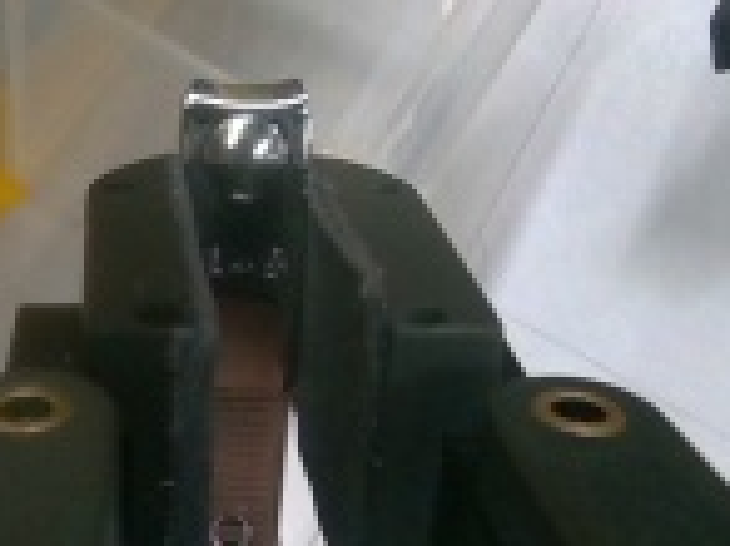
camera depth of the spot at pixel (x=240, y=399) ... 104 millimeters
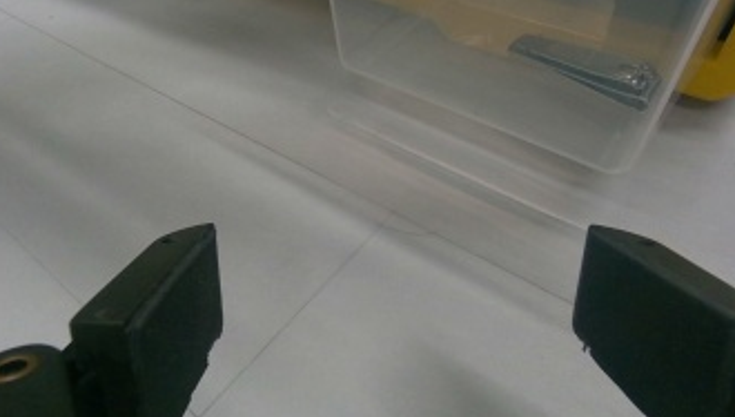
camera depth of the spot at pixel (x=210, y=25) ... 282 millimeters
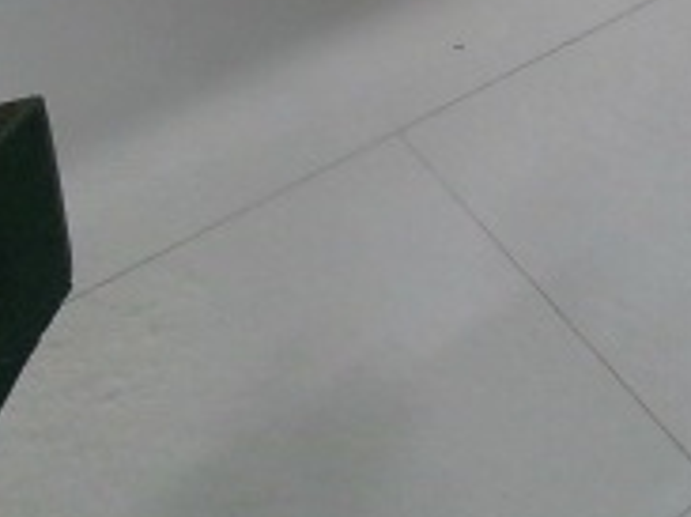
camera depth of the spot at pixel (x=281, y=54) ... 188 millimeters
